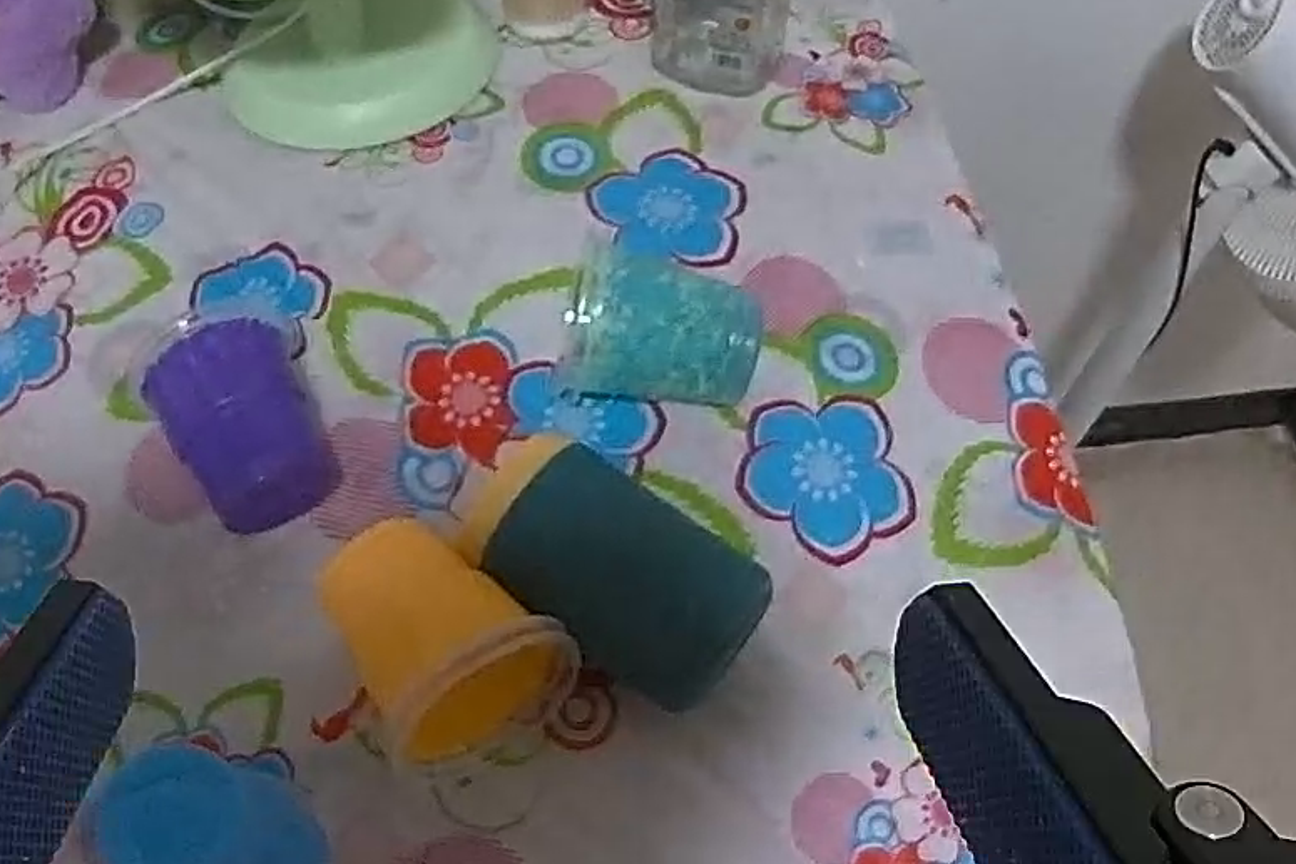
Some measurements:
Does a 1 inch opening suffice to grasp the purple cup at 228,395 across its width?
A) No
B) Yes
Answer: A) No
